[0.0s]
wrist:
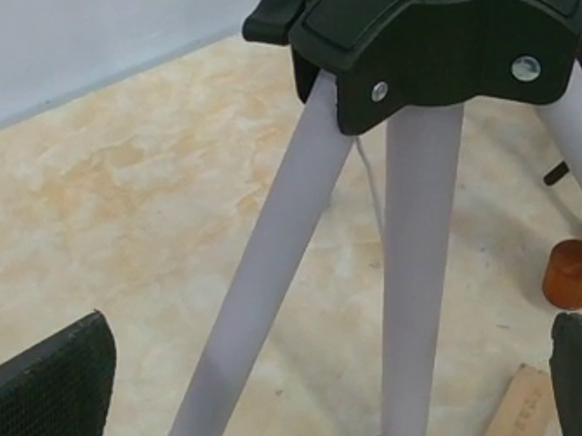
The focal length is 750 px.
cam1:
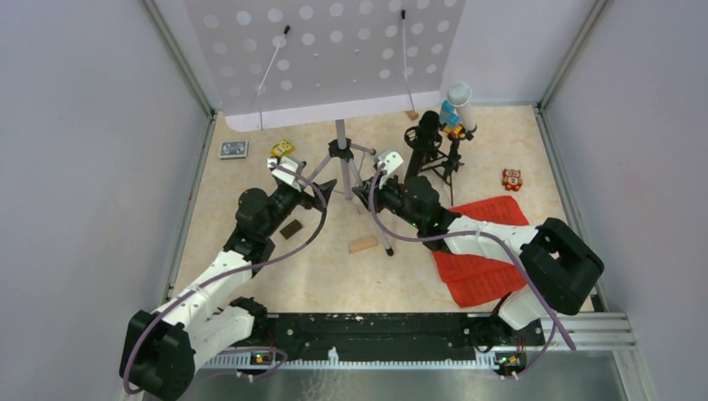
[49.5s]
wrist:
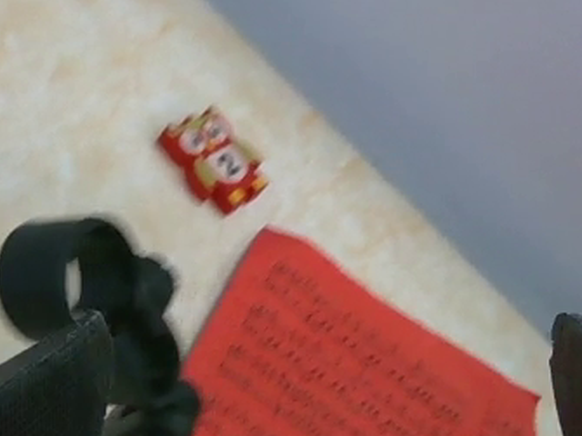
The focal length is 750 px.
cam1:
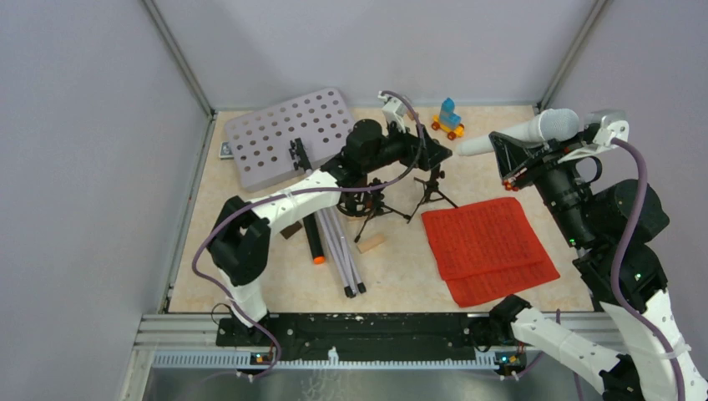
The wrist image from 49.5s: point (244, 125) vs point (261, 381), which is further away point (244, 125)
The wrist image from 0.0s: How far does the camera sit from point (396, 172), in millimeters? 191
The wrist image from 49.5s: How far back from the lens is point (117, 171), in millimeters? 488
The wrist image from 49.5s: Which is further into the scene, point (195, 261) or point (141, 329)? point (195, 261)
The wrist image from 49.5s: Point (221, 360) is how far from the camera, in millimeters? 450
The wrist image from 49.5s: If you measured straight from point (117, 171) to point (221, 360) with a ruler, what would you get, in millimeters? 140
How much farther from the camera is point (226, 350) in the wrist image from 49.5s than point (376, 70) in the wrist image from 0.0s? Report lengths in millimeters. 305
